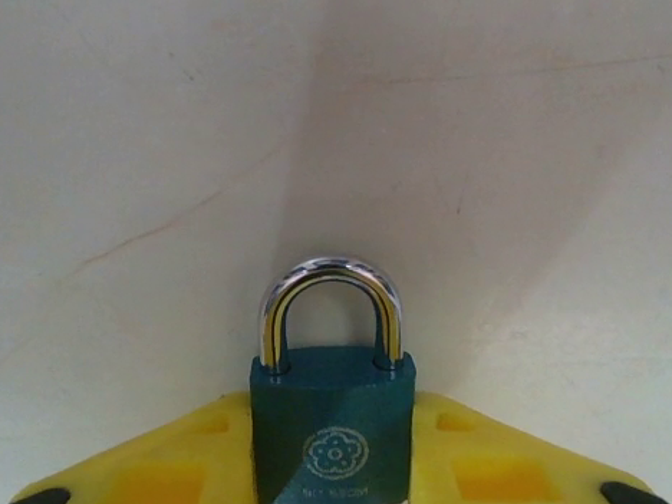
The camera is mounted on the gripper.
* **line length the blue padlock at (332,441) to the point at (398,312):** 0.020 m.
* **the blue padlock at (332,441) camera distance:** 0.081 m.
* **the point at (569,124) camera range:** 0.084 m.
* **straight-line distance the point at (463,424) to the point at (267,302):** 0.033 m.
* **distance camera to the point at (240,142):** 0.081 m.
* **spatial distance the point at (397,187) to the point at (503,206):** 0.017 m.
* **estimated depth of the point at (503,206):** 0.087 m.
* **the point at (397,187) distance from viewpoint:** 0.085 m.
